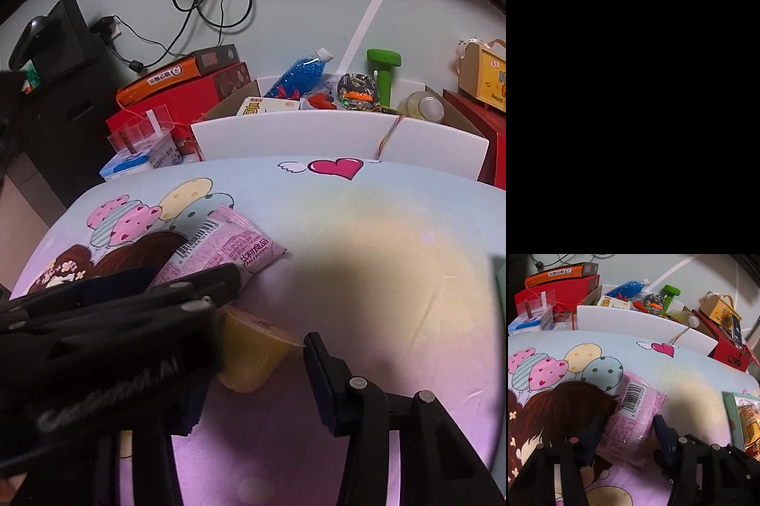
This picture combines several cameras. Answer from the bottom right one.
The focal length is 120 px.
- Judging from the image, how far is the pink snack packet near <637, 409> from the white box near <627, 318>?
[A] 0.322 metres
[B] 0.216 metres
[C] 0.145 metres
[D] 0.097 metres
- [B]
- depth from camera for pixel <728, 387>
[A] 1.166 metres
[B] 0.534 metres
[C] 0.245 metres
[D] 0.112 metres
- [C]
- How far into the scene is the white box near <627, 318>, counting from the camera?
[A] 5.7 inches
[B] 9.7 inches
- [B]
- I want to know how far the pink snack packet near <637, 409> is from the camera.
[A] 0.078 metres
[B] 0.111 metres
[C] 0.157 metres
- [B]
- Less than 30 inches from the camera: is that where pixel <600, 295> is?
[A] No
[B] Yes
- [B]
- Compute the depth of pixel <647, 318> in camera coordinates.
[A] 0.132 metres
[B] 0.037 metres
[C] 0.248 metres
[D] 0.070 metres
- [C]
